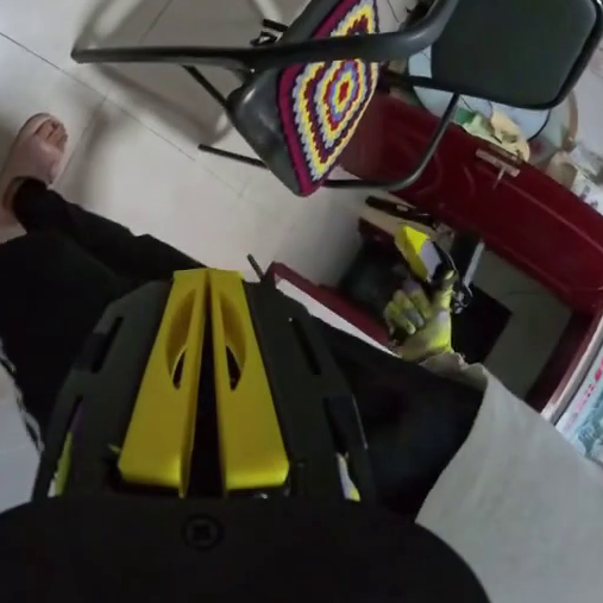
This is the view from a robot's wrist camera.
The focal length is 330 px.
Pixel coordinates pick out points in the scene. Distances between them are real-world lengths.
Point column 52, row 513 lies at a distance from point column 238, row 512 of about 3.3 cm.
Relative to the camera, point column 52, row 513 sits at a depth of 4.0 cm.
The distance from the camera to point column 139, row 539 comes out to 4.3 cm.
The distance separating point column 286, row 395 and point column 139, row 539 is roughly 4.6 cm.
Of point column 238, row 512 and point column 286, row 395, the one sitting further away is point column 286, row 395.
